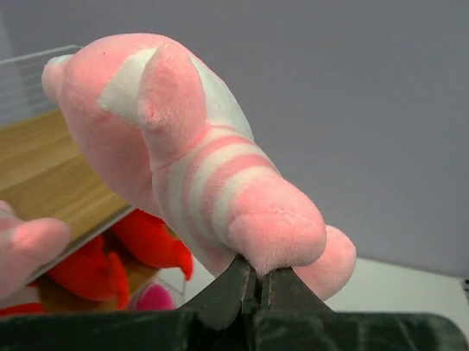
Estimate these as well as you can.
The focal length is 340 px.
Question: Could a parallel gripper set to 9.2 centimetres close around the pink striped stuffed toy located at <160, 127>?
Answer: yep

